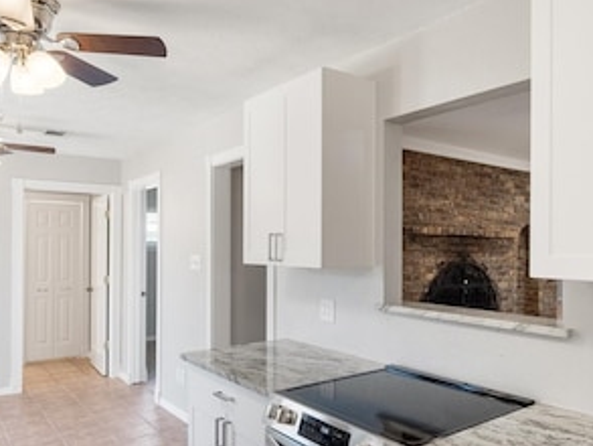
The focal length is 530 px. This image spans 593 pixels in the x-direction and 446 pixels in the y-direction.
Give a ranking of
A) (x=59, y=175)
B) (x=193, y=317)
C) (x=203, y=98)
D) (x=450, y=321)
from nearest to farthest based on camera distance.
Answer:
(x=450, y=321)
(x=203, y=98)
(x=193, y=317)
(x=59, y=175)

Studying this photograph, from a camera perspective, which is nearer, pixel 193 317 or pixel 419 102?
pixel 419 102

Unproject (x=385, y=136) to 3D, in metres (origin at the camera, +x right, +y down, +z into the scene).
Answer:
(0.45, -0.41, 2.51)

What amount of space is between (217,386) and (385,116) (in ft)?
4.88

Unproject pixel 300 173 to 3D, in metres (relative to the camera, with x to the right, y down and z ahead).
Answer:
(0.04, -0.22, 2.44)

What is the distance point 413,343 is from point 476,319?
395mm

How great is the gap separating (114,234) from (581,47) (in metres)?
5.58

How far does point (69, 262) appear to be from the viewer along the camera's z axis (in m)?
7.22

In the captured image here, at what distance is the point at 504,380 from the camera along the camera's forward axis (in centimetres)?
189

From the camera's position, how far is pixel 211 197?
4.24 m

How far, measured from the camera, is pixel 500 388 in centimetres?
190

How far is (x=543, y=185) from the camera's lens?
1.41 metres

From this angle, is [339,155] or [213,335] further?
[213,335]

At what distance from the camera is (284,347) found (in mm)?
2969

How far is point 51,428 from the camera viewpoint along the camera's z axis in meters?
4.56

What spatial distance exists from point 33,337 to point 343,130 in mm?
5982

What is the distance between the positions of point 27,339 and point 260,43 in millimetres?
5768

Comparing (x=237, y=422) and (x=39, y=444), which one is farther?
(x=39, y=444)

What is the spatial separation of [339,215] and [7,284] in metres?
4.48

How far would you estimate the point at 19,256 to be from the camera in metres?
5.72

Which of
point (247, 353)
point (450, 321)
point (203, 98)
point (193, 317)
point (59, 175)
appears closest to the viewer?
point (450, 321)

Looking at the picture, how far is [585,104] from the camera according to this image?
1.31m

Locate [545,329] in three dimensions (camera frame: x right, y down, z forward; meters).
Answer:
(0.89, 0.38, 1.73)
